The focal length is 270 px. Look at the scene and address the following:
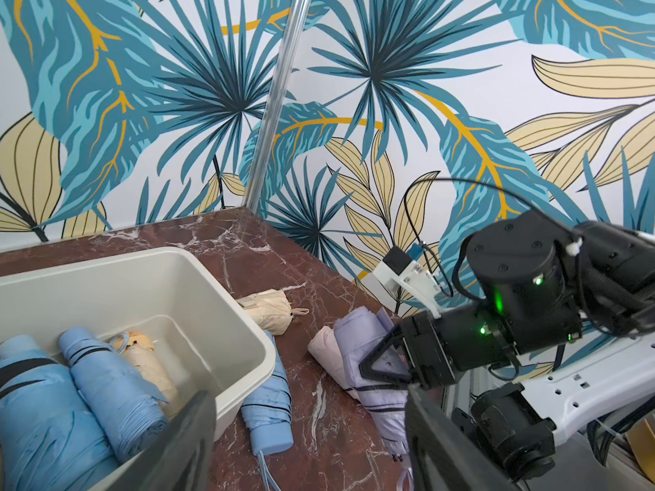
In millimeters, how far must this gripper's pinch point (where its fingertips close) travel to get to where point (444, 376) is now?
218

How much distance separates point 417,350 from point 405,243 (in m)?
0.468

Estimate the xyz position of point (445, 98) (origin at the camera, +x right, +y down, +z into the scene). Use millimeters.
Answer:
(253, -299, 618)

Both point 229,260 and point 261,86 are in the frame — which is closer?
point 229,260

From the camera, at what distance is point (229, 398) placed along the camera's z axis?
0.233m

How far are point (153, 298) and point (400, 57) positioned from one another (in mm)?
682

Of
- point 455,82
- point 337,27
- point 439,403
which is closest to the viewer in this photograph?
point 439,403

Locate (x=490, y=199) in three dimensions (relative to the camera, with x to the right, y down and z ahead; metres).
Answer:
(0.347, -0.093, 0.619)

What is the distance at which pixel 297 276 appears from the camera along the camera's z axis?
69.2 centimetres

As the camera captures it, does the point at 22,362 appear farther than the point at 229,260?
No

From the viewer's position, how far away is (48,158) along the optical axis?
16.97 inches

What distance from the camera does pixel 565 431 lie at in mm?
359

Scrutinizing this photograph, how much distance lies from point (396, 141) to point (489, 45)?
0.768ft

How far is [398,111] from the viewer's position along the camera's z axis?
66.8cm

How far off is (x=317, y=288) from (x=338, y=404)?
0.278m

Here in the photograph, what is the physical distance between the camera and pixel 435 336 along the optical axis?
276 millimetres

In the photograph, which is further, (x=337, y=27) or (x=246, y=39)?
(x=337, y=27)

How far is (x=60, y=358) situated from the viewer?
289mm

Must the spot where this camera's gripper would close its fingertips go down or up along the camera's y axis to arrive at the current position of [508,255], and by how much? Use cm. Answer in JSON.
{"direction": "up", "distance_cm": 4.3}

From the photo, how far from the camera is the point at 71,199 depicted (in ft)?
1.594

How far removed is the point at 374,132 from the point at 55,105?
63.0 centimetres

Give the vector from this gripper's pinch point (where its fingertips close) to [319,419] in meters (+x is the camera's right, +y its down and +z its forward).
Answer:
(-0.006, 0.195, 0.320)

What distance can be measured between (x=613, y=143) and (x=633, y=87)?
8.1cm

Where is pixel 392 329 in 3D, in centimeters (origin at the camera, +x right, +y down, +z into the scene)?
(7.1, 8.8, 31.2)

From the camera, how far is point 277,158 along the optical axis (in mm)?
860

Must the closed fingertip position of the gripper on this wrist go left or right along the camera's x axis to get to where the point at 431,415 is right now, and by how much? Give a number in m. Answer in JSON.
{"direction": "right", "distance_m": 0.036}

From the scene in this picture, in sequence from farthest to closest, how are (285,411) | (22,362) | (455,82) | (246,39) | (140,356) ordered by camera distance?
(246,39) → (455,82) → (285,411) → (140,356) → (22,362)
